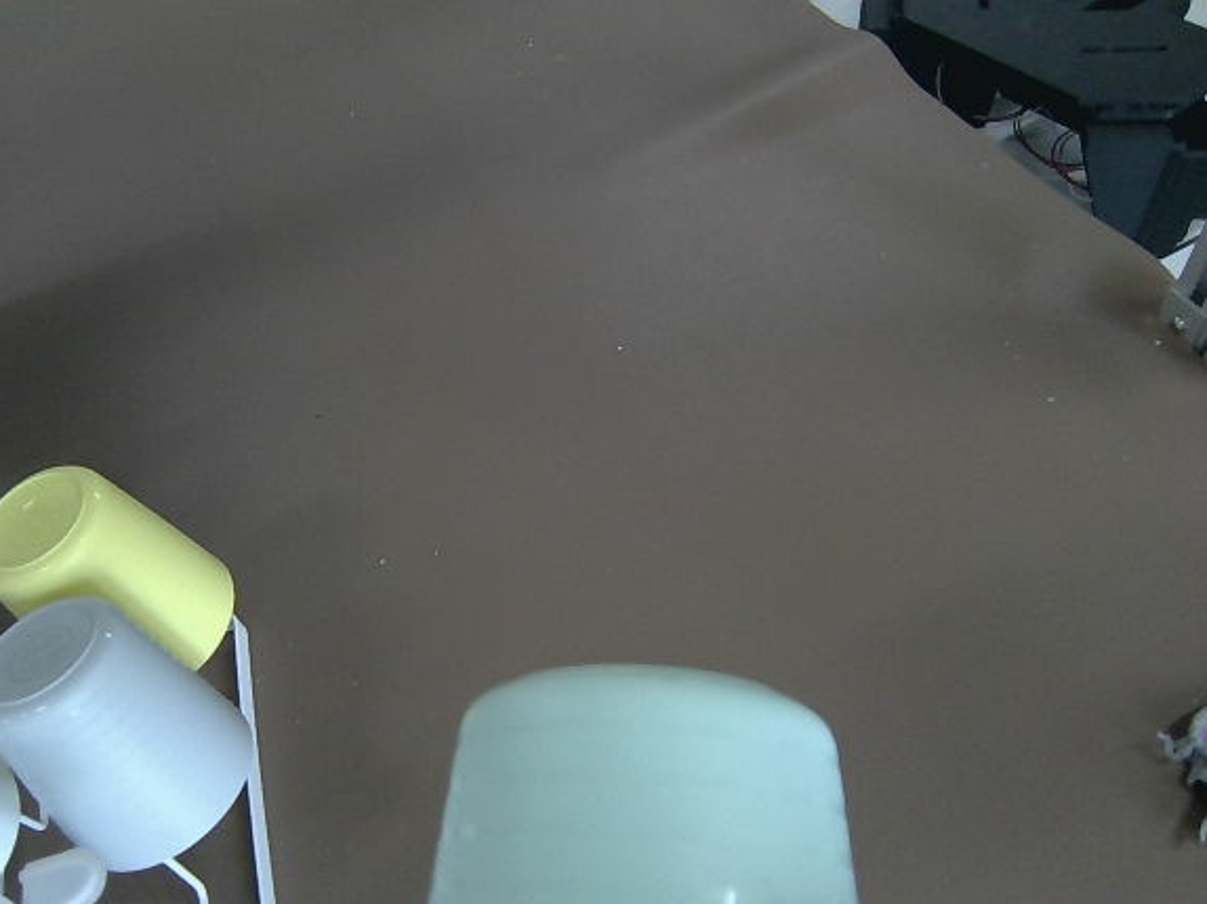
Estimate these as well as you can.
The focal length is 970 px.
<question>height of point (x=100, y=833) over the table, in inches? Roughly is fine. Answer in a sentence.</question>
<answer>It's 4 in up.</answer>
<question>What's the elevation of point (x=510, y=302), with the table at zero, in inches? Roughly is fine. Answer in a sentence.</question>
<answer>It's 0 in up.</answer>
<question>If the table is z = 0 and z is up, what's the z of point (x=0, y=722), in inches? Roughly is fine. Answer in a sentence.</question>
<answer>Its height is 6 in.</answer>
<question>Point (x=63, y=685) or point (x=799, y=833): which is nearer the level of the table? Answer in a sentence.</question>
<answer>It's point (x=63, y=685).</answer>
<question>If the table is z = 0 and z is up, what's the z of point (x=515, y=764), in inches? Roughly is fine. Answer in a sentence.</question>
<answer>Its height is 11 in.</answer>
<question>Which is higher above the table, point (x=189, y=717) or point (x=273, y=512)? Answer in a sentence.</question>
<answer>It's point (x=189, y=717).</answer>
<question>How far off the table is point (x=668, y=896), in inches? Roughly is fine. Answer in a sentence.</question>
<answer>It's 11 in up.</answer>
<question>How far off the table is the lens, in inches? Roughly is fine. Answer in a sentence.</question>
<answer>It's 17 in up.</answer>
